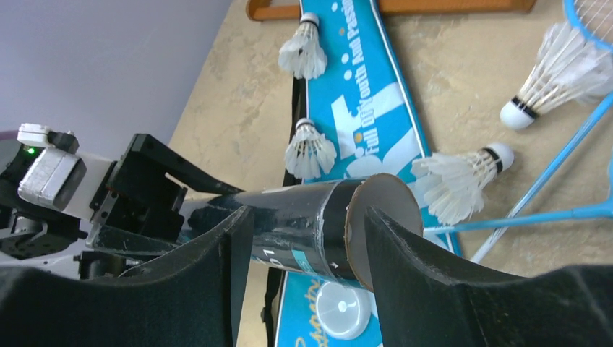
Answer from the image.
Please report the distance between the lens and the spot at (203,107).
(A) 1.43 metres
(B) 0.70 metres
B
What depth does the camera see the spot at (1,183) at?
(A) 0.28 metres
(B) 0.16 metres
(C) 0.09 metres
A
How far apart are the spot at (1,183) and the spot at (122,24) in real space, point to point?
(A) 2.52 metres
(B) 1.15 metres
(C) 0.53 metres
C
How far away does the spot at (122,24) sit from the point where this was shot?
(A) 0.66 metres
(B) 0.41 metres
A
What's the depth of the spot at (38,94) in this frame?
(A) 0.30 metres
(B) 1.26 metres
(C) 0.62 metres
C
